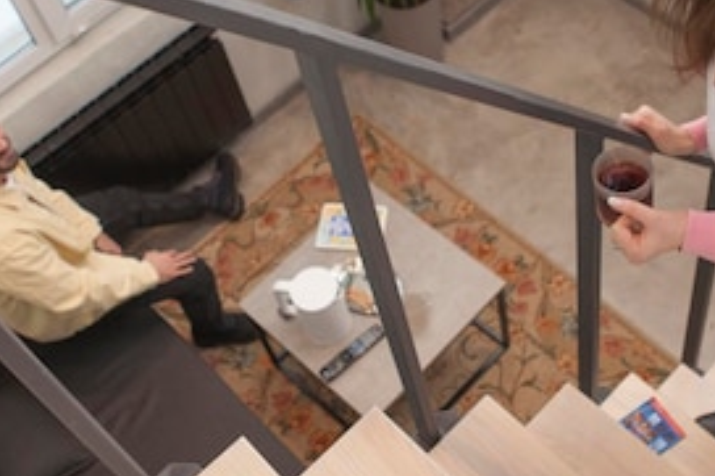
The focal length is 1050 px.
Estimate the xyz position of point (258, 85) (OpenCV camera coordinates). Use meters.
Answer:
(-0.41, -0.63, 4.31)

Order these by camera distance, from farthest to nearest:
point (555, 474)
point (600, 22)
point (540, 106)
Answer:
point (600, 22)
point (555, 474)
point (540, 106)

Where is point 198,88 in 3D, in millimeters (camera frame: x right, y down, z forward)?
(-603, -568, 3938)

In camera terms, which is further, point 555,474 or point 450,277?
point 450,277

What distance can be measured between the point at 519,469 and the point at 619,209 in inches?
23.6

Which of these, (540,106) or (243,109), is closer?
(540,106)

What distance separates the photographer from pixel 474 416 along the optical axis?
2067 millimetres

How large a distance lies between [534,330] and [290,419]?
0.90 metres

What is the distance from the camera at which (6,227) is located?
3039mm

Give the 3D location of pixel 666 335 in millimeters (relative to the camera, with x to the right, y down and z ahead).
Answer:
(1052, 325, 3639)

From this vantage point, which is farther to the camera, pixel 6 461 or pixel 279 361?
pixel 279 361

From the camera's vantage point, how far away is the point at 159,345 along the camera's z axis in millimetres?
3354

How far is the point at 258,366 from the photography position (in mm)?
3819

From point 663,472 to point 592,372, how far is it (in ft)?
0.97

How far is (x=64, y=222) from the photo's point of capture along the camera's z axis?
10.8 ft

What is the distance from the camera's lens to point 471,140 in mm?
4218

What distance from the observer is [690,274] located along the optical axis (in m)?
3.74

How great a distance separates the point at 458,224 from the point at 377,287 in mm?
2473

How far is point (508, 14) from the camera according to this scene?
457cm

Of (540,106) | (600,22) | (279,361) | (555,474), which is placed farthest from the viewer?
(600,22)

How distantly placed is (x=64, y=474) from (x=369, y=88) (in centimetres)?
211

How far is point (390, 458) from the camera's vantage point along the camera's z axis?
5.25ft

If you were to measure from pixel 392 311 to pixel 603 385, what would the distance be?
6.67 ft
